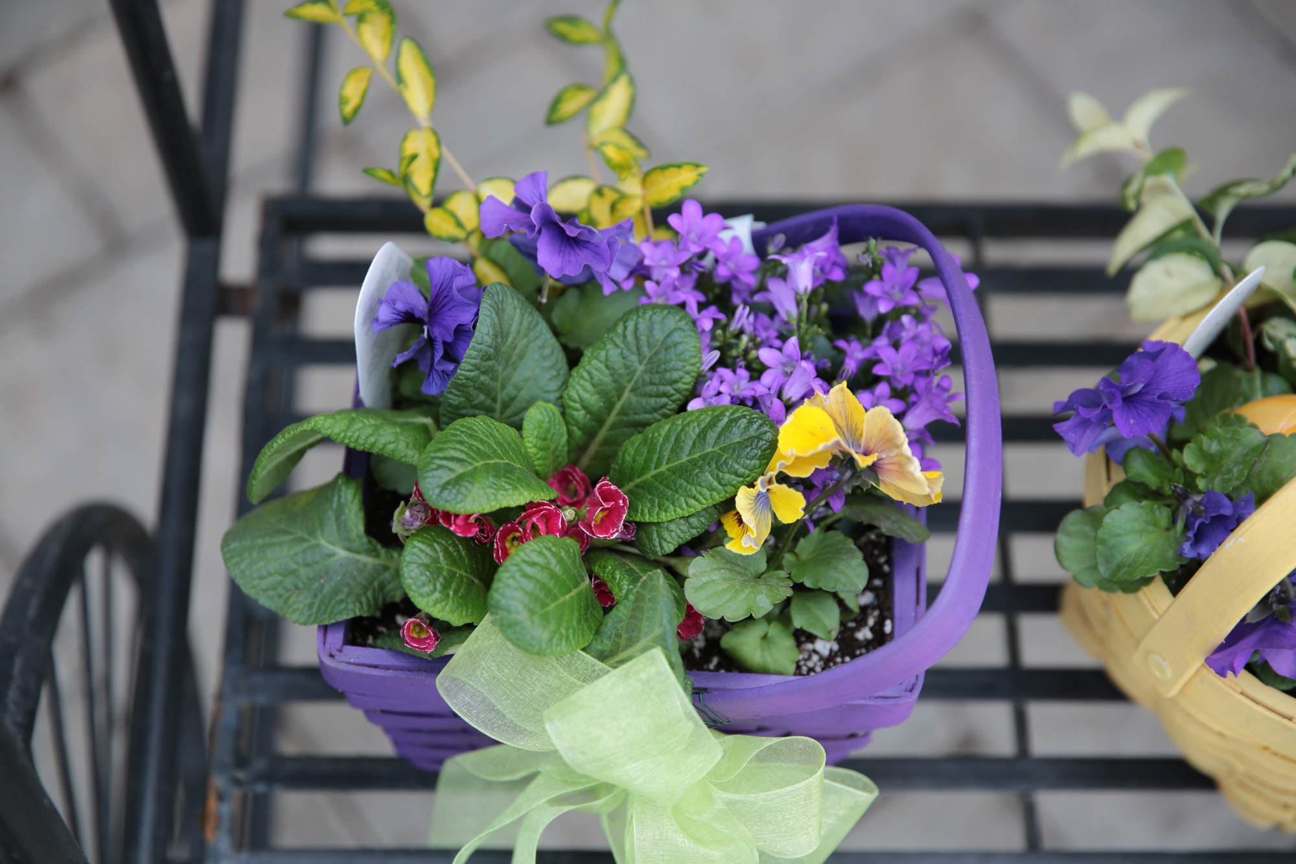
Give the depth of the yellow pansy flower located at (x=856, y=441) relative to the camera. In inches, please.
Around 22.5 in.
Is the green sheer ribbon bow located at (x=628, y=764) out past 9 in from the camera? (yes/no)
Yes
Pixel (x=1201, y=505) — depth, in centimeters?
60.5 cm, roughly.
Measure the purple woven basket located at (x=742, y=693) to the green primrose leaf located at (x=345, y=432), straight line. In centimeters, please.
It comes to 18.5 cm.
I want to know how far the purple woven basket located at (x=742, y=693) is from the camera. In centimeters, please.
About 58.6 cm from the camera.
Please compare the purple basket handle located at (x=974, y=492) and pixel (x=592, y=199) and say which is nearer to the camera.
The purple basket handle located at (x=974, y=492) is nearer.
